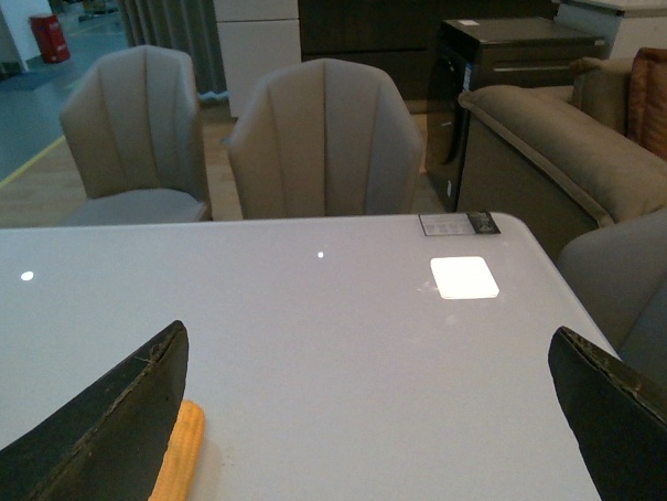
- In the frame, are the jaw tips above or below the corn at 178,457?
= above
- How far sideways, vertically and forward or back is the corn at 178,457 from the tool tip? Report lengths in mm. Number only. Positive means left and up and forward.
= (148, -296, 167)
